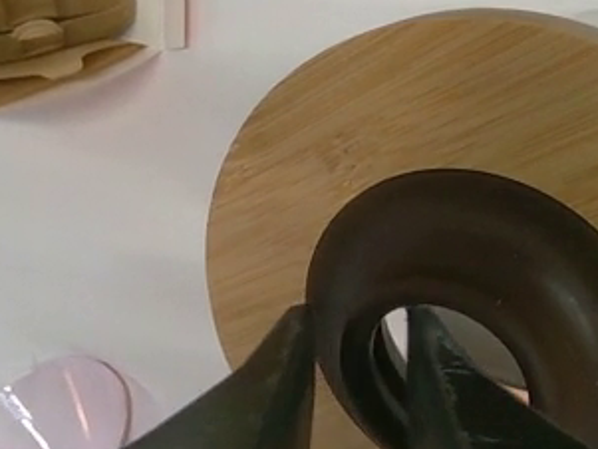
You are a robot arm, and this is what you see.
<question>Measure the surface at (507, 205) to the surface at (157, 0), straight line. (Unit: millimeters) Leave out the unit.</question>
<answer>247</answer>
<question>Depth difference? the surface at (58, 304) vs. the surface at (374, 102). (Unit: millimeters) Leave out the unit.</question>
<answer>320</answer>
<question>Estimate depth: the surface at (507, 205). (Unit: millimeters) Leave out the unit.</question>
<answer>123</answer>
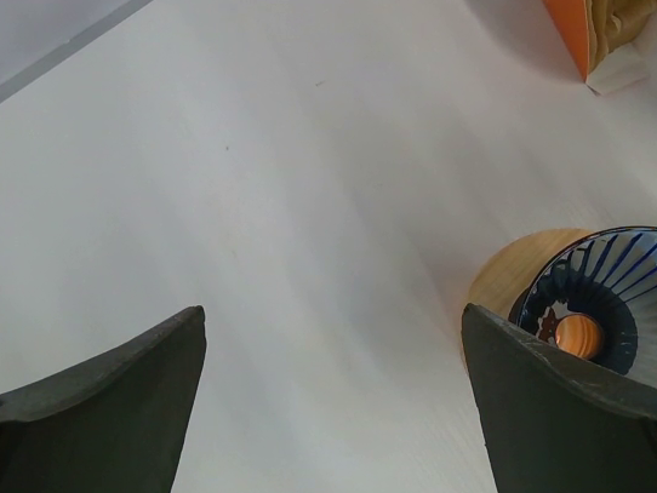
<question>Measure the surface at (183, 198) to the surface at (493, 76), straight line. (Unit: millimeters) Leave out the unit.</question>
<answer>308</answer>
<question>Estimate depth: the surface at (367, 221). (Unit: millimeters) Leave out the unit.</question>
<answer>427</answer>
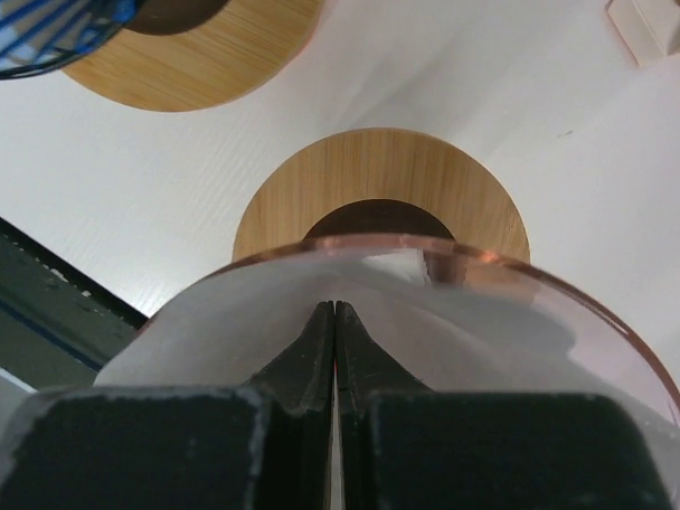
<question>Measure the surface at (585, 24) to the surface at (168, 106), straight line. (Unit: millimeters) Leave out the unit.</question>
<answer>252</answer>
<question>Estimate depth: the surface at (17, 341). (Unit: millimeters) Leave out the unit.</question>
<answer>371</answer>
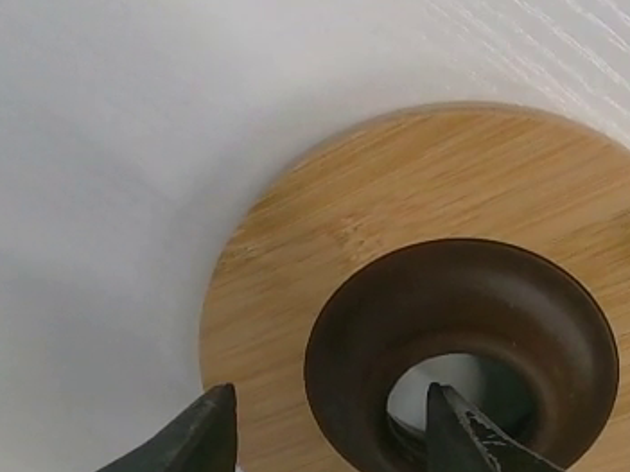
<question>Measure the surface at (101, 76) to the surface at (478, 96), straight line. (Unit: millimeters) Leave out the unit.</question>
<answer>79</answer>
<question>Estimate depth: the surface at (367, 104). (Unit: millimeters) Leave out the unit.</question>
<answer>147</answer>
